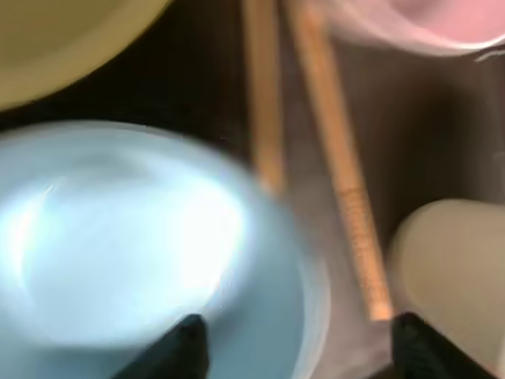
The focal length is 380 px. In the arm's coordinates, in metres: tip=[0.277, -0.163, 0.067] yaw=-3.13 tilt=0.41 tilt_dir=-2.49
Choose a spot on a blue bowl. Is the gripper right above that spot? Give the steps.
Blue bowl: pixel (97, 246)
Spot straight below the gripper: (244, 250)
Error right in the picture ~ -0.055 m
Error up in the picture ~ 0.006 m
Picture right, in the arm's axes = (cos(yaw), sin(yaw)) = (cos(-3.13), sin(-3.13)) = (-1.000, -0.012)
Picture up, in the arm's axes = (-sin(yaw), cos(yaw)) = (0.012, -1.000)
Move = error right * picture right + error up * picture up = -0.055 * (-1.000, -0.012) + 0.006 * (0.012, -1.000) = (0.055, -0.005) m
Target = tip + move = (0.277, -0.163) + (0.055, -0.005) = (0.332, -0.168) m
Distance to move = sqrt(0.055**2 + (-0.005)**2) = 0.055 m
Lined up (within 0.02 m)? 0.055 >= 0.02, so no
